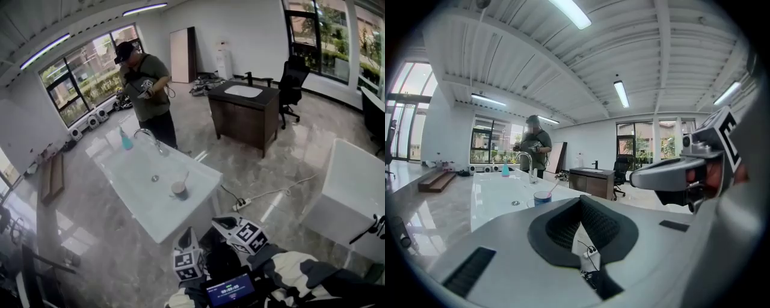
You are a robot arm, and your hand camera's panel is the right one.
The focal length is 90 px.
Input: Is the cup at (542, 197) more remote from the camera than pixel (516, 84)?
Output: no
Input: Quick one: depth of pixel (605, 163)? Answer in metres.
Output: 3.939 metres
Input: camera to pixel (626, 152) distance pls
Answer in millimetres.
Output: 3596 millimetres
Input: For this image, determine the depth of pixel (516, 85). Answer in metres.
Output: 1.828 metres
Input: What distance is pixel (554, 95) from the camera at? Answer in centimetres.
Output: 247.9 centimetres
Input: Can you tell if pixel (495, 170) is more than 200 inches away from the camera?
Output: no
